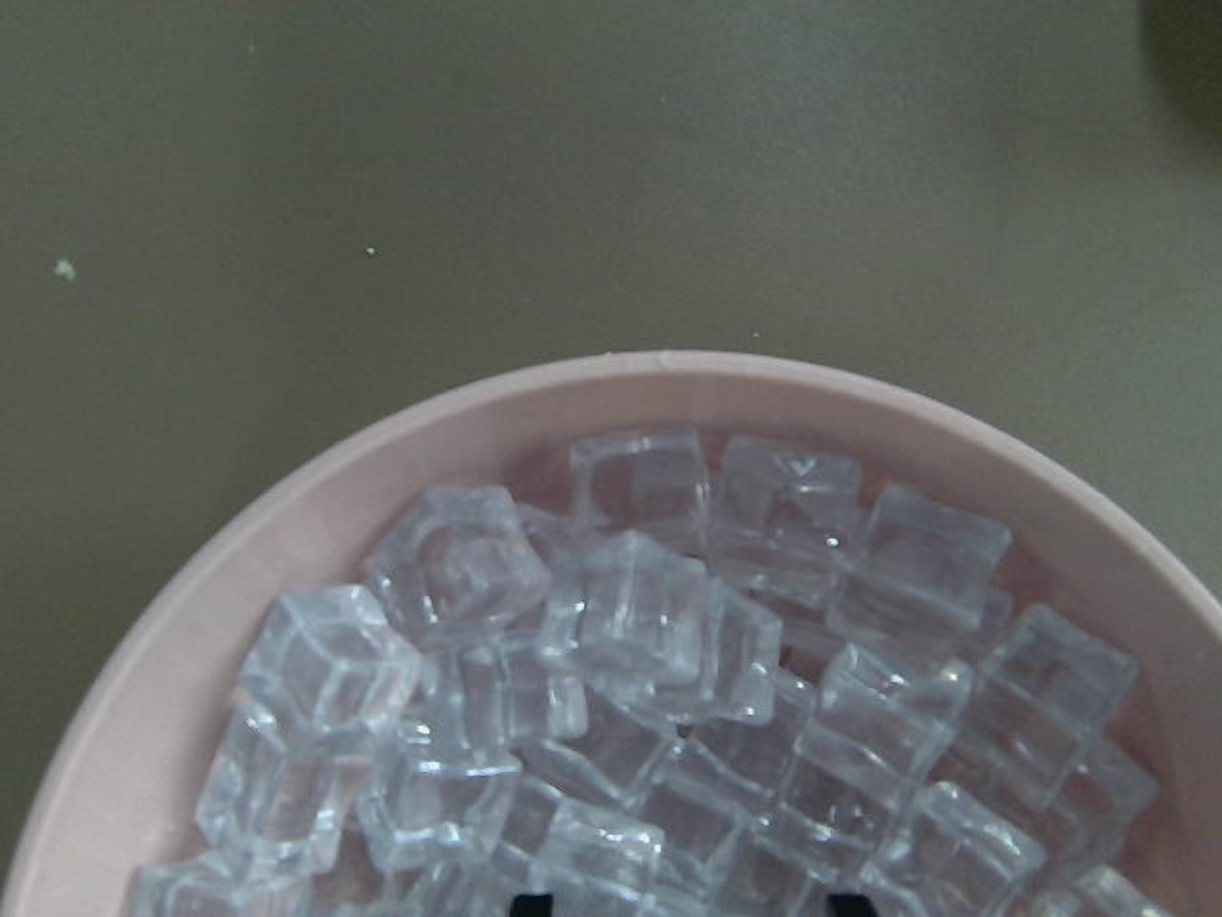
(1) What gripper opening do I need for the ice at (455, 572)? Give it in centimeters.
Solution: about 2.9 cm
